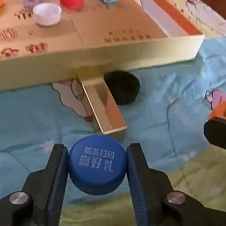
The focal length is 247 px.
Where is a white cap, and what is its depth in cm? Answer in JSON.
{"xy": [47, 13], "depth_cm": 24.6}
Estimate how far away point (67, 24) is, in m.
0.260
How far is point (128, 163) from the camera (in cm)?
11.0
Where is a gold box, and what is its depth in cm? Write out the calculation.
Location: (102, 106)
Edges: (86, 113), (113, 100)
Size in the image = sqrt((113 - 86)^2 + (113 - 100)^2) = 30 px
True size: about 2.1 cm
Distance = focal length * true size / size in the image = 247 * 2.1 / 30 = 17.3 cm
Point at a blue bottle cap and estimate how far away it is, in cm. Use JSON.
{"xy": [96, 168], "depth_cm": 11.0}
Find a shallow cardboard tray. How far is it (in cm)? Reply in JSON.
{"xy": [36, 71], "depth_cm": 18.4}
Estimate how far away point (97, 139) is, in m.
0.120
